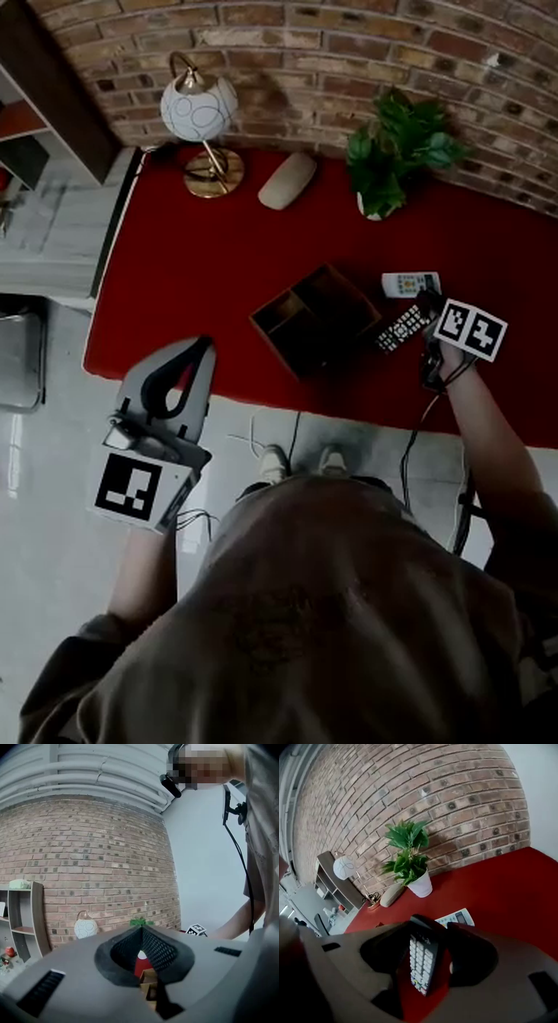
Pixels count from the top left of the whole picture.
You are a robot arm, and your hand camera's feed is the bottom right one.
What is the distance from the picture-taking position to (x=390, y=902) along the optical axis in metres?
0.441

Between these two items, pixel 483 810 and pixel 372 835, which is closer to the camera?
pixel 483 810

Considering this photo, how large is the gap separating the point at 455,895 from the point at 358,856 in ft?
2.196

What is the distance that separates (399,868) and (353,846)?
1.651 ft

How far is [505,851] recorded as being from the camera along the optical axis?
311 millimetres

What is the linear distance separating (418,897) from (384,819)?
1.422 ft

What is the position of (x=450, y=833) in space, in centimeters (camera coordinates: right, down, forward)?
(15.0, -24.3, 35.4)

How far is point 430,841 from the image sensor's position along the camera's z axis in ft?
1.316

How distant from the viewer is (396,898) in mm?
463

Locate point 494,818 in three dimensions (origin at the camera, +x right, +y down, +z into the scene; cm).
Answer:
(35.6, -31.3, 25.1)

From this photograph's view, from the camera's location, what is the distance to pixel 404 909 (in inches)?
14.51

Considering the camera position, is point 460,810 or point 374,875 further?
point 374,875

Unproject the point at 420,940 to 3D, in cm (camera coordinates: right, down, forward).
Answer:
(0.1, 6.4, 8.7)

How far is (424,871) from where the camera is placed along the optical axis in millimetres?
308

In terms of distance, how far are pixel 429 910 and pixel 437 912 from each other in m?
0.036

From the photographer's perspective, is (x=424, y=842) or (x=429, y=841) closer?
(x=424, y=842)

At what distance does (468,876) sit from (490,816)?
0.324 m

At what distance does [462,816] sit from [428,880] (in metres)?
0.341

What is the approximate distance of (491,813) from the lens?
24.0 centimetres

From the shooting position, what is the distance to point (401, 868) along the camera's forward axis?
0.281 m

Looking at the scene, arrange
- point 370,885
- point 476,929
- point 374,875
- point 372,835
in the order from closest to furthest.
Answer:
1. point 476,929
2. point 372,835
3. point 374,875
4. point 370,885

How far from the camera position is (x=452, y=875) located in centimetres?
38.2

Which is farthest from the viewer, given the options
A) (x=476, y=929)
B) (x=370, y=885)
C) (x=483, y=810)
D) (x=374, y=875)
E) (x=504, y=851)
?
(x=370, y=885)
